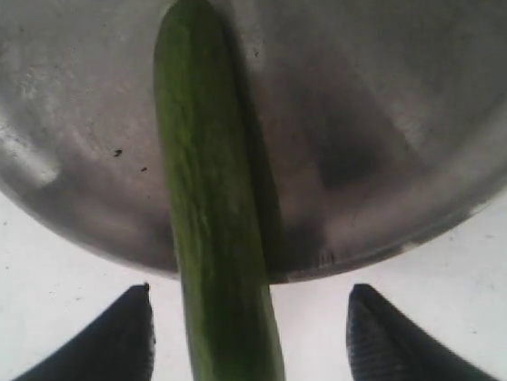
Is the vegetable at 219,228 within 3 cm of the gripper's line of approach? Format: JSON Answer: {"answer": true}
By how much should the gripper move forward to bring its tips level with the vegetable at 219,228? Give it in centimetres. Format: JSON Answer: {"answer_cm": 3.8}
